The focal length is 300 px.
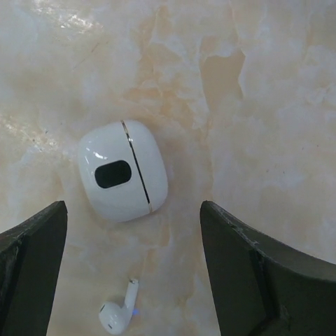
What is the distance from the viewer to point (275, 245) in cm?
9.8

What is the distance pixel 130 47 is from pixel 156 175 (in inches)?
3.18

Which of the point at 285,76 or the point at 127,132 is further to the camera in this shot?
the point at 285,76

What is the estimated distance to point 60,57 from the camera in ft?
0.57

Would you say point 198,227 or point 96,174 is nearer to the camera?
point 96,174

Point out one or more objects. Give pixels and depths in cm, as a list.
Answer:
- white case (123, 180): 15.5 cm
- white earbud (118, 315): 16.7 cm
- tabletop (300, 105): 20.5 cm

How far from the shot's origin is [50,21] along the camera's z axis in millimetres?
172

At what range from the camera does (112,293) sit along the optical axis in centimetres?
17.6

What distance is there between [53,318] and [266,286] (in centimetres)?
14.1

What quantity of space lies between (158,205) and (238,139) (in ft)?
0.23

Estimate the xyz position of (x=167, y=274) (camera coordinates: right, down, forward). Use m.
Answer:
(-0.001, 0.064, 0.183)

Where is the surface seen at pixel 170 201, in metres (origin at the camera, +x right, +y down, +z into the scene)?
(0.001, 0.020, 0.185)

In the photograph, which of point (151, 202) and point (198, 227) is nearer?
point (151, 202)

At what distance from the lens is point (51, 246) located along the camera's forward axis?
11.8 centimetres

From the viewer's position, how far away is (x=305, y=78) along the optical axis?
20.6cm

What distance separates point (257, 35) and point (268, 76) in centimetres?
2.7

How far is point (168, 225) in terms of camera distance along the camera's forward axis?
0.18m

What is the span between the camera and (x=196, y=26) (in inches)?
7.52
